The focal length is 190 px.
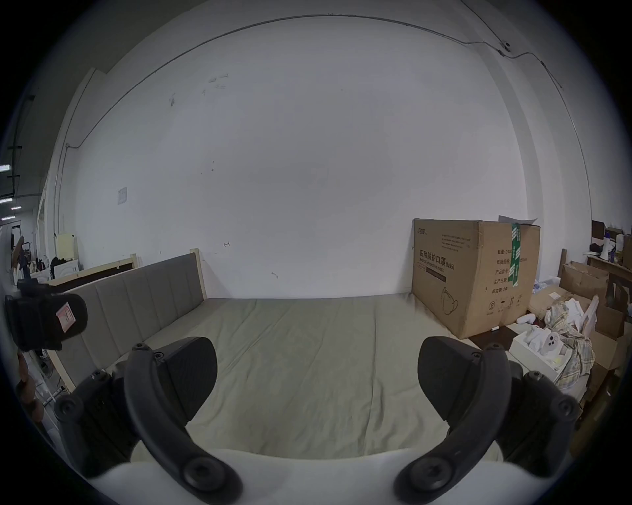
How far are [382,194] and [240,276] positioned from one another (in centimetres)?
110.0

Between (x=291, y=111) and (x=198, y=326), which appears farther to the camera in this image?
(x=291, y=111)

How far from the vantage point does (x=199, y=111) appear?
3.406 feet

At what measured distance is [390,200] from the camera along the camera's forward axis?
1.10 meters

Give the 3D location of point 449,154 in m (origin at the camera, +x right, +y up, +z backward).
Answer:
(0.978, 0.721, -1.012)

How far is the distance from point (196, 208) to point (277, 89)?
106.3 cm

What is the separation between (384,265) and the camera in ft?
3.84

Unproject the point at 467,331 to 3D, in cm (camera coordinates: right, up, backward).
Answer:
(64.5, -33.6, -57.6)

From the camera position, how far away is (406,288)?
118.6 centimetres

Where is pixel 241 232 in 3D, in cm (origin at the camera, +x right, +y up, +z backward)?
(-49.7, 13.8, -118.2)

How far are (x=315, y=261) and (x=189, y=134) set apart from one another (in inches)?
56.61

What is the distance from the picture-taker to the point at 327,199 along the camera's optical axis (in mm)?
1123

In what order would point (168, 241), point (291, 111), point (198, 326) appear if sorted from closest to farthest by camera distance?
point (198, 326), point (291, 111), point (168, 241)

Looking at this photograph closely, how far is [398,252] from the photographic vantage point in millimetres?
1151

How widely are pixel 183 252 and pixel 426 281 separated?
1706mm

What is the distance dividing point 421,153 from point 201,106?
1.74m

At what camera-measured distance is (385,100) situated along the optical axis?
97.9 cm

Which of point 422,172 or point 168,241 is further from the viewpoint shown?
point 168,241

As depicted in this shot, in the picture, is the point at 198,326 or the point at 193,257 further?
the point at 193,257

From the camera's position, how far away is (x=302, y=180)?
1.11 m

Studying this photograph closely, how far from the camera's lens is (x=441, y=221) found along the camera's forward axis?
0.78 m

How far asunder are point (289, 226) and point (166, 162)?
124.1 cm

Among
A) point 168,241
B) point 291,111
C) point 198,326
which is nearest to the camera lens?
point 198,326
